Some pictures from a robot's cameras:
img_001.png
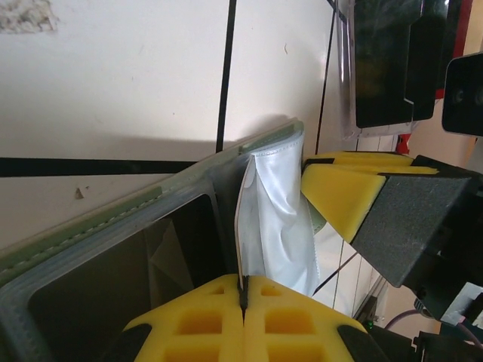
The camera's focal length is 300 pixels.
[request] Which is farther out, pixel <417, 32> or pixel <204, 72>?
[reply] Pixel <417, 32> is deeper.
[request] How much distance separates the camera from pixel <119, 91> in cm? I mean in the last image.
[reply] The camera is 7.7 centimetres from pixel <119, 91>.
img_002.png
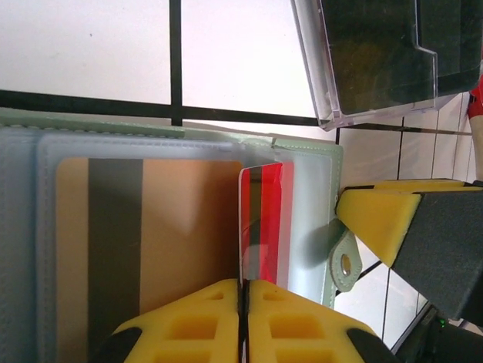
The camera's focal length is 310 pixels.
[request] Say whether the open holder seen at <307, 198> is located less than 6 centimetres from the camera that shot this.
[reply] No.
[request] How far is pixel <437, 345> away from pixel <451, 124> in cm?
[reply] 24.5 centimetres or so.
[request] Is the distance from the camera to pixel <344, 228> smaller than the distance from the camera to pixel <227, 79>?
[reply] No.
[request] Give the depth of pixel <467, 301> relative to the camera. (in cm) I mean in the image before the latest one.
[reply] 13.4 centimetres.
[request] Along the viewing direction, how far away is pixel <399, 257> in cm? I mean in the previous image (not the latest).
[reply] Pixel <399, 257> sits about 14.0 centimetres away.
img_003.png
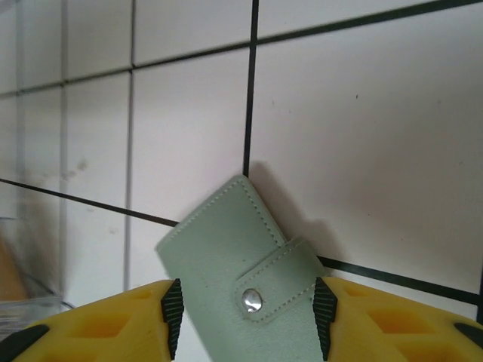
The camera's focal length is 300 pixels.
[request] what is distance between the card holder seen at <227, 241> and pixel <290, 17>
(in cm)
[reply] It's about 10.9 centimetres.
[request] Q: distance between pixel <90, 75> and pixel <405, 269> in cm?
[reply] Just about 25.0 centimetres.
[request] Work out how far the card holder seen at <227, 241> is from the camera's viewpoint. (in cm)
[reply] 14.6 centimetres, roughly.
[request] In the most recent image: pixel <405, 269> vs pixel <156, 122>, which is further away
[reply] Pixel <156, 122> is deeper.
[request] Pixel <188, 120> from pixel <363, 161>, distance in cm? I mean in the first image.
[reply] Just about 10.9 centimetres.
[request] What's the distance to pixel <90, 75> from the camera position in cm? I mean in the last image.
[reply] 23.6 centimetres or so.
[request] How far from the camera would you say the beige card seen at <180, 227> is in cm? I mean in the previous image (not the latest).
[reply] Roughly 8.7 centimetres from the viewpoint.
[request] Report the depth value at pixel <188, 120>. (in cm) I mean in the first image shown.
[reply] It's roughly 9.8 centimetres from the lens.
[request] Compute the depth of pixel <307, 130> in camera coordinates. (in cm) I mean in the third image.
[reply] 13.2 centimetres.
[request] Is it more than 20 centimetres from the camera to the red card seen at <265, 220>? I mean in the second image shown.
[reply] No.
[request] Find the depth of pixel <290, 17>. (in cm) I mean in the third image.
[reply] It's 13.5 centimetres away.
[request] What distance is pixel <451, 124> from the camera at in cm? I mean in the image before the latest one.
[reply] About 34.2 centimetres from the camera.
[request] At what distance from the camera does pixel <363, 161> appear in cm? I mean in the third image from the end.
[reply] Roughly 16.5 centimetres.
